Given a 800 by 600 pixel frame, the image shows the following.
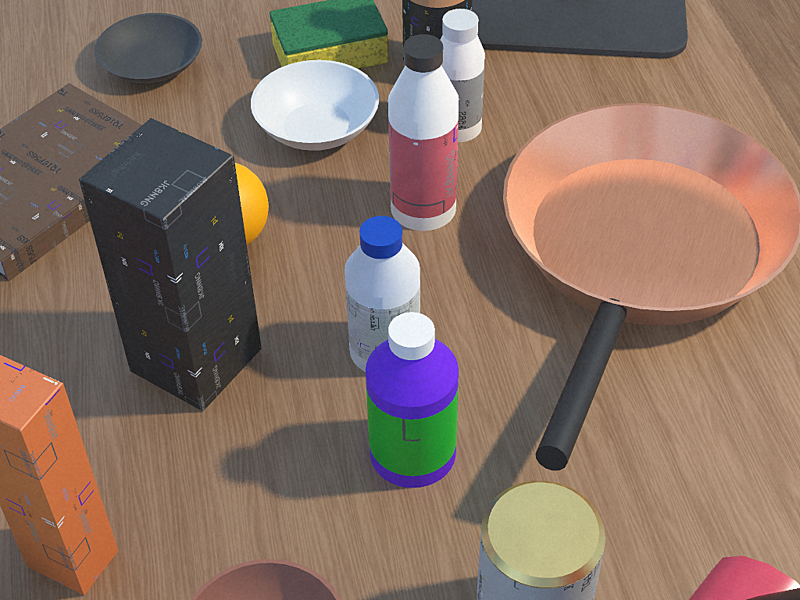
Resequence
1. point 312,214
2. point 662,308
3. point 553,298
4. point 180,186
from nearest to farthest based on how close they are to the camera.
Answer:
point 180,186 → point 662,308 → point 553,298 → point 312,214

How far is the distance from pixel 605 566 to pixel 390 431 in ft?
0.56

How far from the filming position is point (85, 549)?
861 mm

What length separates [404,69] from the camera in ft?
3.33

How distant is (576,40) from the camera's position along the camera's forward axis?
1259mm

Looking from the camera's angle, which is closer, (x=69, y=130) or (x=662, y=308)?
(x=662, y=308)

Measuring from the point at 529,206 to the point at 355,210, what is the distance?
147 millimetres

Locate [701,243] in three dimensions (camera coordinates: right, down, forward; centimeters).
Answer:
(24.8, -4.7, 108.6)

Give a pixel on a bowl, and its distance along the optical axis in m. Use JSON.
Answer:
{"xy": [148, 47], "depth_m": 1.271}

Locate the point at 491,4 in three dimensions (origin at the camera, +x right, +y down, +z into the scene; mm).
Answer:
(90, -291, 1299)

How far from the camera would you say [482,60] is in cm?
112.6

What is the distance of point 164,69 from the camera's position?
124.7 cm

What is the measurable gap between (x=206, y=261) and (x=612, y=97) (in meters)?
0.48

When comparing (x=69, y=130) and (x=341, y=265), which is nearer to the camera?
(x=341, y=265)

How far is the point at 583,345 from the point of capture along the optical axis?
955mm

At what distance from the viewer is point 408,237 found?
110.1cm

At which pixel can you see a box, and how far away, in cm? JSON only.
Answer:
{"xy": [49, 481], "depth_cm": 79.0}

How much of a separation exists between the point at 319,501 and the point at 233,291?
0.16 metres

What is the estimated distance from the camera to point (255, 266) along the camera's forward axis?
1081 mm
